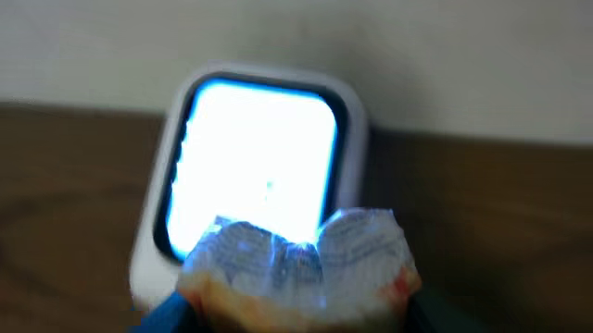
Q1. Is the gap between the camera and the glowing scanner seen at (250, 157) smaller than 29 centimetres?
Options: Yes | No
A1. Yes

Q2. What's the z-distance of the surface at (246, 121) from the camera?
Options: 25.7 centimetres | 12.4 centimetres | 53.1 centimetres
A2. 12.4 centimetres

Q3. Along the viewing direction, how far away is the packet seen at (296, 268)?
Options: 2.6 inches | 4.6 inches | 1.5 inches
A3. 2.6 inches

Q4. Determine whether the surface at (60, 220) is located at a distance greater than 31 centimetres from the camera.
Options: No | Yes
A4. No

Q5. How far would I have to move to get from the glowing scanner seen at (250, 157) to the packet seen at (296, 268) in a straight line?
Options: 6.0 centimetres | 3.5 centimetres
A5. 6.0 centimetres

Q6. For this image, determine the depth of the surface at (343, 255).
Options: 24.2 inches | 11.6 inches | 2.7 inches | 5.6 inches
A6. 2.7 inches

